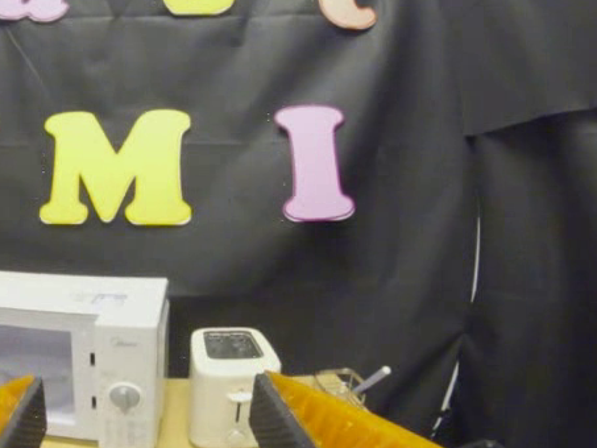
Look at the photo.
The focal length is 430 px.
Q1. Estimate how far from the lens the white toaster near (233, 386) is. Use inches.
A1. I'd say 22.1 in.

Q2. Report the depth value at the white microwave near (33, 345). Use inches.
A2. I'd estimate 27.7 in.

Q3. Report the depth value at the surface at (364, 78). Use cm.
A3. It's 105.9 cm away.

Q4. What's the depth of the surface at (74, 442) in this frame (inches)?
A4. Roughly 20.1 in.

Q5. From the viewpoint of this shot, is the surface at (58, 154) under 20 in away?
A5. no

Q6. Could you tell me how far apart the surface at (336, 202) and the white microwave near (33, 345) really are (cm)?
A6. About 77.5 cm apart.

